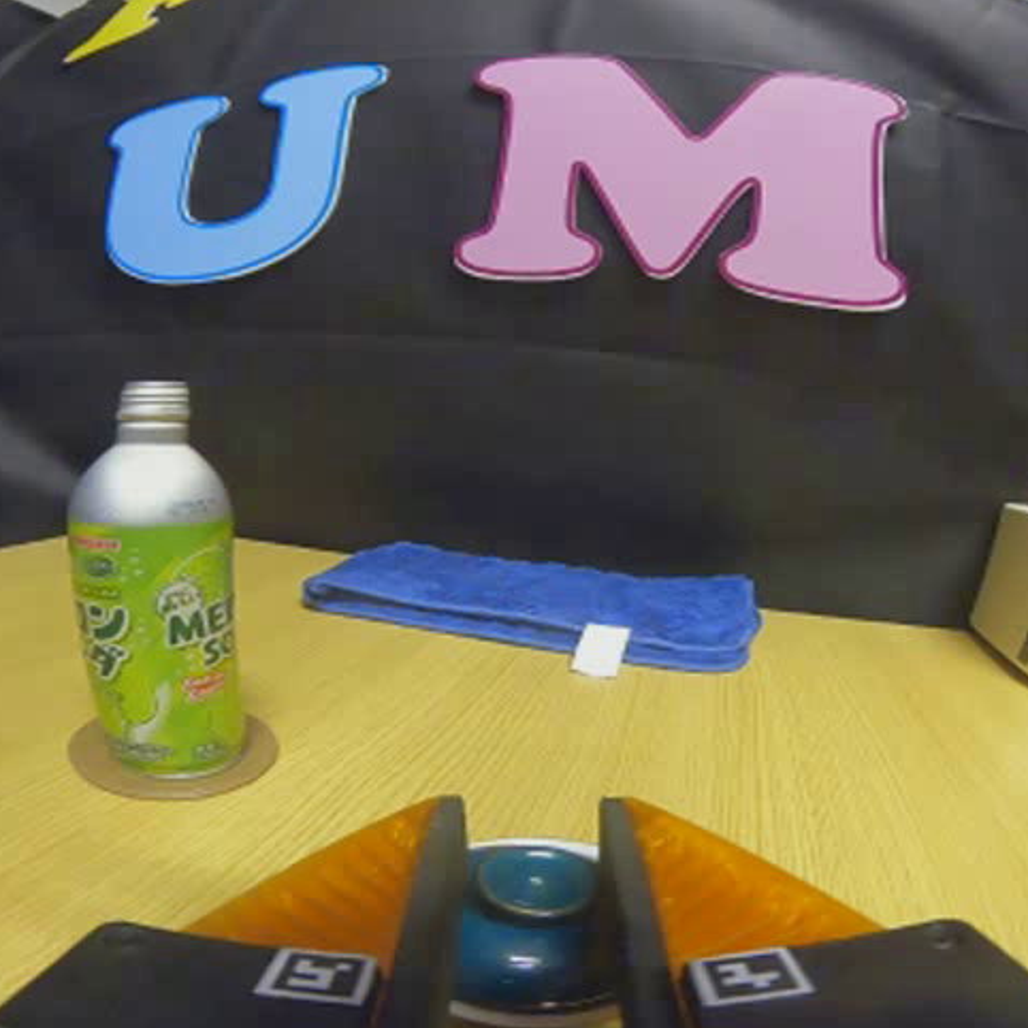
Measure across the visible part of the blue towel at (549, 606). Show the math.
Physical size: about 36.8 cm
Edges: (306, 582), (758, 627)
Size in the image = sqrt((758 - 306)^2 + (627 - 582)^2) = 454 px
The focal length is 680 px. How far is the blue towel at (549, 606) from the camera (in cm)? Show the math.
Distance = focal length * physical size / size in the image = 680 * 36.8 / 454 = 55.1 cm
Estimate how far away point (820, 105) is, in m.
0.41
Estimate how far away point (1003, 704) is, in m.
0.40
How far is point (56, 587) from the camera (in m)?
0.47
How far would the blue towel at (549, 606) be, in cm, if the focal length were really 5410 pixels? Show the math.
Distance = focal length * physical size / size in the image = 5410 * 36.8 / 454 = 438.5 cm
